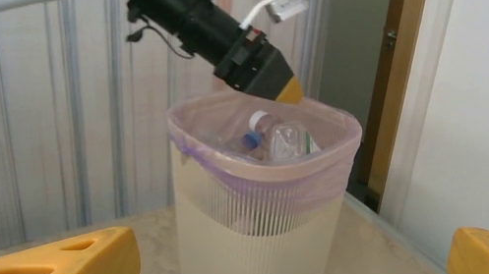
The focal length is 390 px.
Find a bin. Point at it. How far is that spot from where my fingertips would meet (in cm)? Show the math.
Where the fingertips would meet: at (293, 245), depth: about 9.4 cm
Bin: at (255, 256), depth: about 49.8 cm
Forward = object depth - fingertip depth = 49.8 - 9.4 = 40.4 cm
Right of the fingertips: about -4.6 cm
Down from the fingertips: about 16.1 cm
Distance = sqrt(forward^2 + right^2 + down^2) = sqrt(40.4^2 + (-4.6)^2 + 16.1^2) = 43.7 cm
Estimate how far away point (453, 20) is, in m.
0.76
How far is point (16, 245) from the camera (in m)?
0.73
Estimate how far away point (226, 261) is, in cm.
51.9
